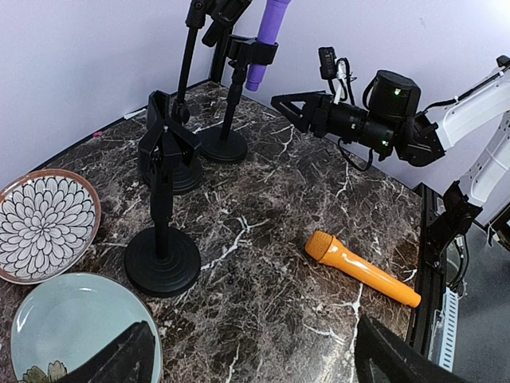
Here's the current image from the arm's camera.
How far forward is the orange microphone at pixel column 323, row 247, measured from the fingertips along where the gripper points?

27.0 centimetres

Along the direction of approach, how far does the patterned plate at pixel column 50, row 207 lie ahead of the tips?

25.3 centimetres

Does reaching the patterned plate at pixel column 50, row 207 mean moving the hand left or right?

Left

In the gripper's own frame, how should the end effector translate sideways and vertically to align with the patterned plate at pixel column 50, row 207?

Left 32.0 centimetres, then down 8.1 centimetres

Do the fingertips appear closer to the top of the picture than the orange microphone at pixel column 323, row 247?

No

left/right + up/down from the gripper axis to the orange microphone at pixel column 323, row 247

Right 10.9 centimetres, then down 15.2 centimetres

